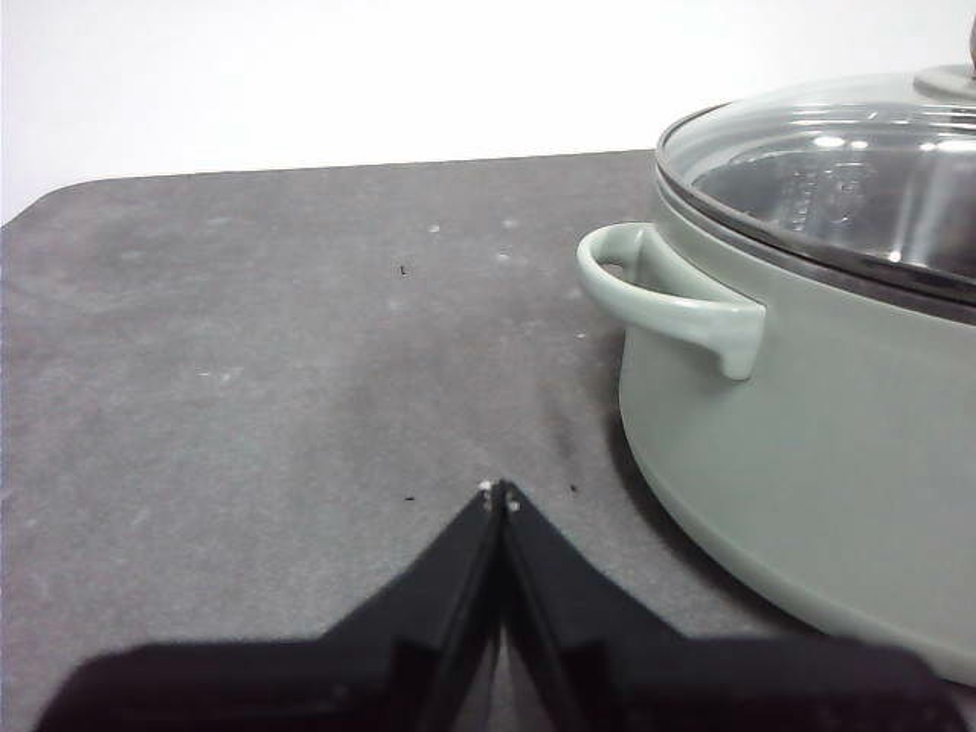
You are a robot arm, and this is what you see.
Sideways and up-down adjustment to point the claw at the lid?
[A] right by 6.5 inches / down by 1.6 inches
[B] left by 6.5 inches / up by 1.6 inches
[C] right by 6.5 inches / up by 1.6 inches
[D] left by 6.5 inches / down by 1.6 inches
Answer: [C] right by 6.5 inches / up by 1.6 inches
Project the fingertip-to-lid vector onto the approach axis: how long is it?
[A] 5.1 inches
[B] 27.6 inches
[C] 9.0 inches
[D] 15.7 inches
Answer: [C] 9.0 inches
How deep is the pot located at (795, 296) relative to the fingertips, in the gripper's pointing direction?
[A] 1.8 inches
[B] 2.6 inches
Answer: [B] 2.6 inches
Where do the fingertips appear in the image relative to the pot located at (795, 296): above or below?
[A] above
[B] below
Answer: [B] below
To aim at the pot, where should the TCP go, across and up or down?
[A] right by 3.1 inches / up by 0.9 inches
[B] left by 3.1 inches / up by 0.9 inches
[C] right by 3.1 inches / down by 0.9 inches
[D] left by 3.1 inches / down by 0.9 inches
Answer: [A] right by 3.1 inches / up by 0.9 inches
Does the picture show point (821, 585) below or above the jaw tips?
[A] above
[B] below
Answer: [B] below
